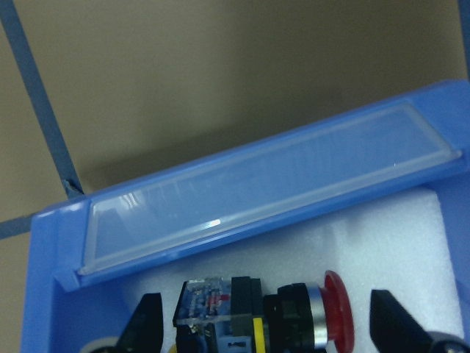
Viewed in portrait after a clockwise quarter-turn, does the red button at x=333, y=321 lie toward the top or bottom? Bottom
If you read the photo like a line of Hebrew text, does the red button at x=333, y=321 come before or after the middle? Before
